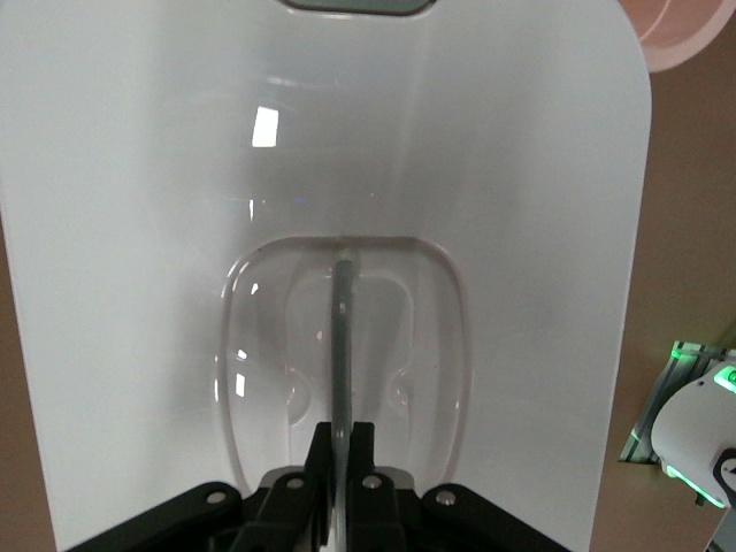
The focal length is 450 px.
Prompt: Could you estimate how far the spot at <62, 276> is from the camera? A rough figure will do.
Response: ~6in

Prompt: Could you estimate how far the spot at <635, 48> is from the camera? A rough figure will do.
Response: ~6in

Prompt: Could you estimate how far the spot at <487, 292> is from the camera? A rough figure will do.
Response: ~7in

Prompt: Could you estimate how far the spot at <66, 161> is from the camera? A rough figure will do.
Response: ~6in

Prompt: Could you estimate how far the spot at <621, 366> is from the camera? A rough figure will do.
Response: ~22in

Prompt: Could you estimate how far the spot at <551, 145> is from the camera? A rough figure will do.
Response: ~7in

